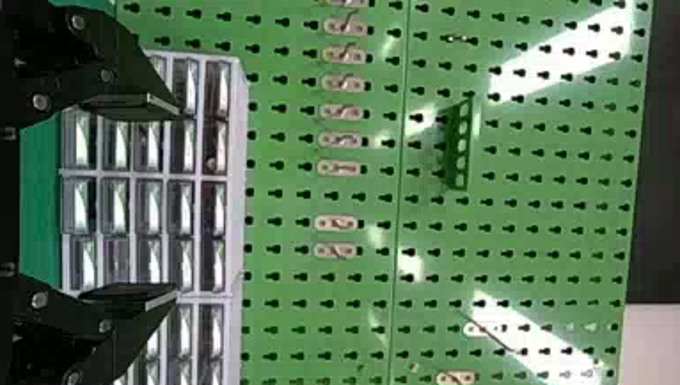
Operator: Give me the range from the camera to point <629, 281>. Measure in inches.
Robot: 38.4 inches.
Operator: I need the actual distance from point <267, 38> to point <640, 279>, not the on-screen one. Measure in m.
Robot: 1.088 meters.
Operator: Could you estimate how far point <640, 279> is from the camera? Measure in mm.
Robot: 980 millimeters.
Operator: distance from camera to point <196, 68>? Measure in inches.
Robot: 22.4 inches.
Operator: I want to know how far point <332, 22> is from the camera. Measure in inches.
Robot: 30.2 inches.
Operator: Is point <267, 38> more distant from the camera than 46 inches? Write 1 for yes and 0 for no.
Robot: 0
